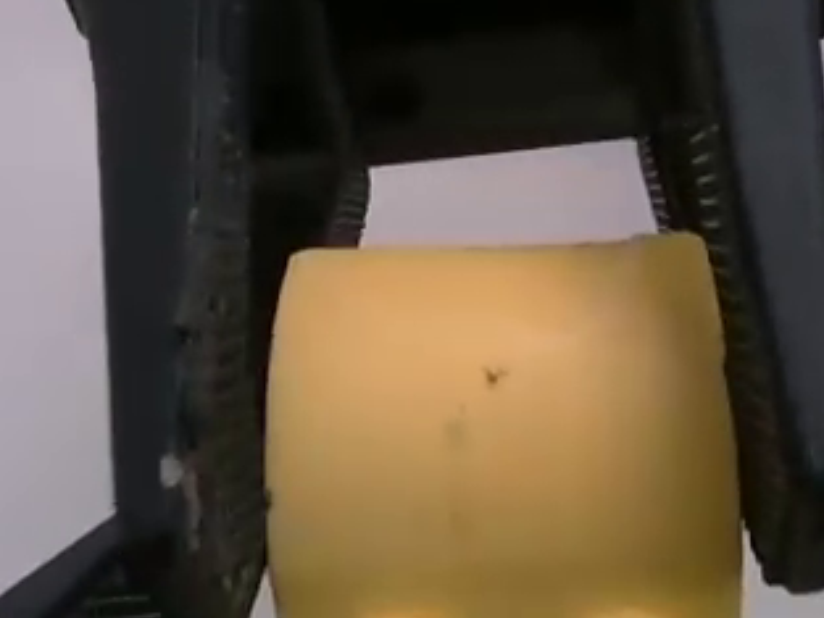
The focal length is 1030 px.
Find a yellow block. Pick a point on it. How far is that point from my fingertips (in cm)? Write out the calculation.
Where the fingertips would meet: at (525, 548), depth ≈ 9.5 cm
Yellow block: at (506, 445), depth ≈ 7.0 cm
Ahead = object depth - fingertip depth = 7.0 - 9.5 = -2.5 cm
Right of the fingertips ≈ -0.1 cm
Down from the fingertips ≈ -1.6 cm
Total distance = √(ahead² + right² + down²) = √((-2.5)² + (-0.1)² + (-1.6)²) = 3.0 cm
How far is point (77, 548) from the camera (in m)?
0.079
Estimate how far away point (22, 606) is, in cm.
7.0
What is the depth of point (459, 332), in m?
0.076
